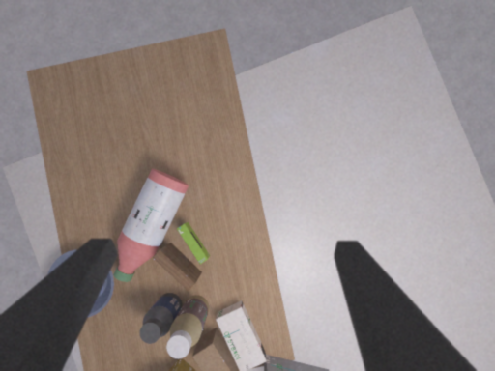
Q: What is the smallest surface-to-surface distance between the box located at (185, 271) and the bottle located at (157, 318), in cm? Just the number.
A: 4.3
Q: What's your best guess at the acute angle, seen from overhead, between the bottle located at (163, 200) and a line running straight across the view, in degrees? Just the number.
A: 64
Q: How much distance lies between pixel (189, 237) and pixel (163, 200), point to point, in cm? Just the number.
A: 7.8
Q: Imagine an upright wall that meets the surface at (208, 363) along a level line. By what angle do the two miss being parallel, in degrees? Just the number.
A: 90
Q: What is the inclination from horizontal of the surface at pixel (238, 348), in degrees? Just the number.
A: 0
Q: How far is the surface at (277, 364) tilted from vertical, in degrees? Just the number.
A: 0
